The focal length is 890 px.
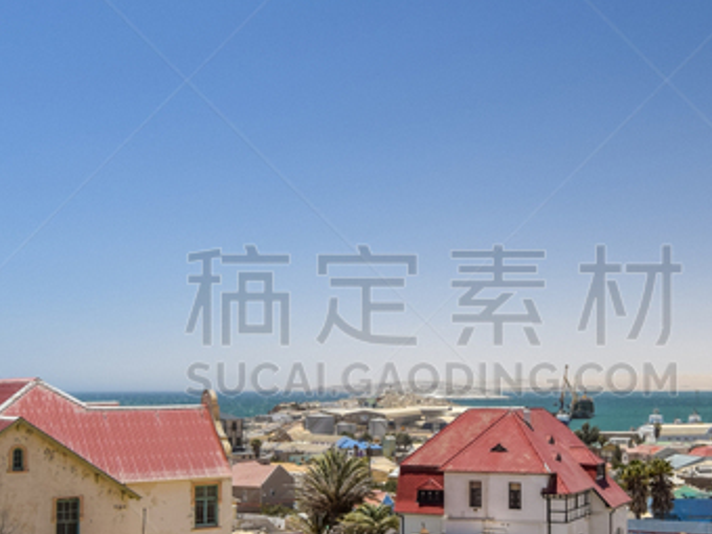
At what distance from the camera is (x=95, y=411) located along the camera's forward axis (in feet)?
108

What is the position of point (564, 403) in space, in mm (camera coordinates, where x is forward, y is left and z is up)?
(64783, -15595, -10272)

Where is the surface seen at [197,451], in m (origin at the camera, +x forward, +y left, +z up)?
(32.57, 5.66, -6.78)

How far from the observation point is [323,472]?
49.3m

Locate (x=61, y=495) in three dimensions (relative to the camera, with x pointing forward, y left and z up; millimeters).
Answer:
(27753, 8934, -7081)

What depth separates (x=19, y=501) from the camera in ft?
88.2

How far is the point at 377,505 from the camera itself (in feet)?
156

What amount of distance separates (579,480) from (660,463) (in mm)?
36030

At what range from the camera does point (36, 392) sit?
3227 cm

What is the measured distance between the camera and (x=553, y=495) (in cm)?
4125

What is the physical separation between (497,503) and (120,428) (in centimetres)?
1927

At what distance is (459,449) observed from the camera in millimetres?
45680

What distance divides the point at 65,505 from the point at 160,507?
3.71 metres

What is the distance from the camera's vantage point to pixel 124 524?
29.1 metres

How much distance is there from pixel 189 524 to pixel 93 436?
4551 millimetres

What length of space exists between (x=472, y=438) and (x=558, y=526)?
6797mm

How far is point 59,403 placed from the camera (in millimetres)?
32640
